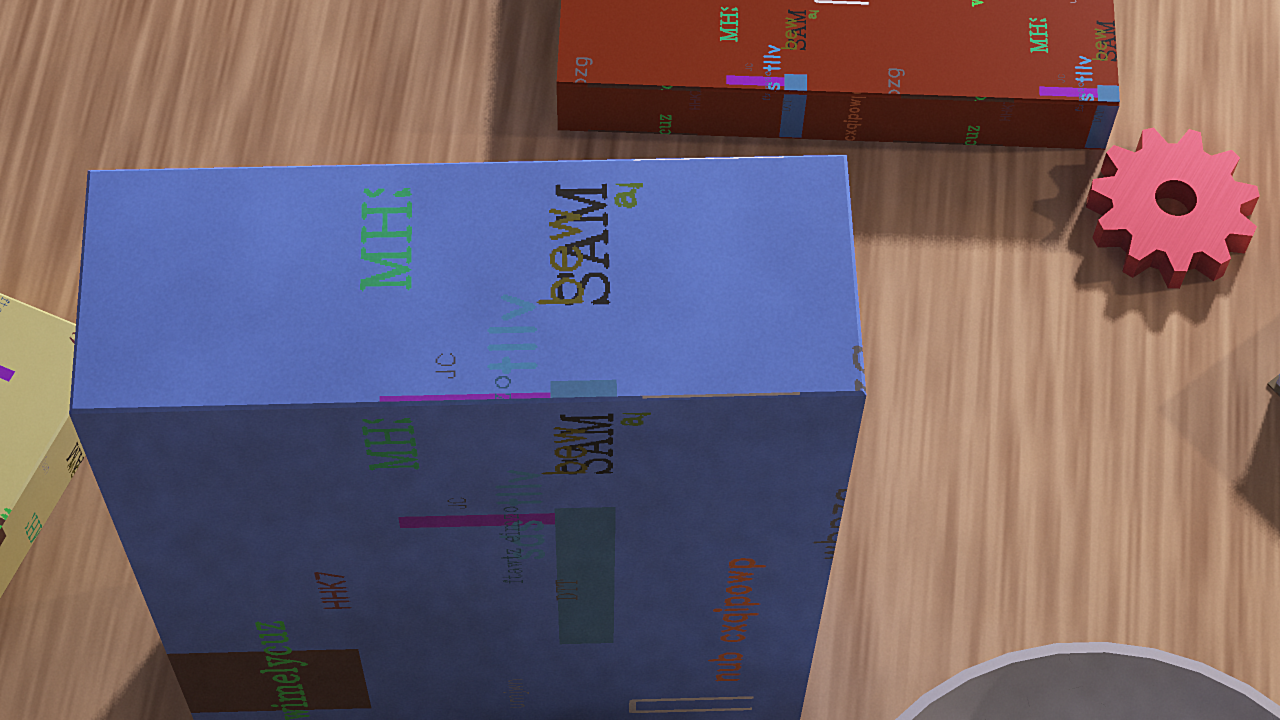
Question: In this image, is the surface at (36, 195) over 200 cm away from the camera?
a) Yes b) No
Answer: b

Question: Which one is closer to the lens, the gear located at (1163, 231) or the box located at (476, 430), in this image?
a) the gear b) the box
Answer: b

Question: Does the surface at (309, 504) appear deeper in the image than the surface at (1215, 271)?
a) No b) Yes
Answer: a

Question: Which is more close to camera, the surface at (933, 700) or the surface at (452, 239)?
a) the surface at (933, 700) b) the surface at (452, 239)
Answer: b

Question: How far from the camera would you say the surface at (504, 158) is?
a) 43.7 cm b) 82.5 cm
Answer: b

